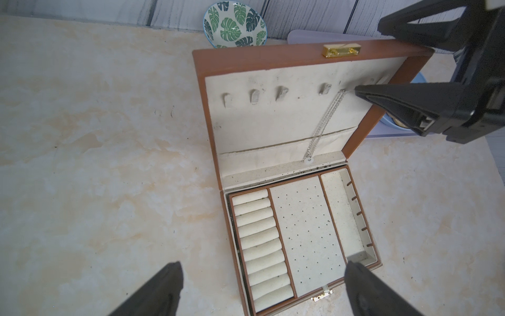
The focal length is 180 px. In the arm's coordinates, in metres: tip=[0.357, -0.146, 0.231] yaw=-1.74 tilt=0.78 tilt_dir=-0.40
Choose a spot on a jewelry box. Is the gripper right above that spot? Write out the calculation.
Jewelry box: at (272, 55)
Where the gripper would land: (233, 240)
Gap right in the picture ≈ 0.010 m
Gap up in the picture ≈ 0.133 m
Picture right, in the arm's axes = (cos(yaw), sin(yaw)) = (cos(-1.74), sin(-1.74)) = (-0.168, -0.986)
Picture up, in the arm's axes = (-sin(yaw), cos(yaw)) = (0.986, -0.168)
Move = gap right × picture right + gap up × picture up = 0.010 × (-0.168, -0.986) + 0.133 × (0.986, -0.168) = (0.129, -0.032) m
New position = tip + move = (0.357, -0.146) + (0.129, -0.032) = (0.486, -0.178) m
Distance to move = √(0.129² + (-0.032)²) = 0.133 m
Lined up (within 0.02 m)? 0.133 ≥ 0.02, so no
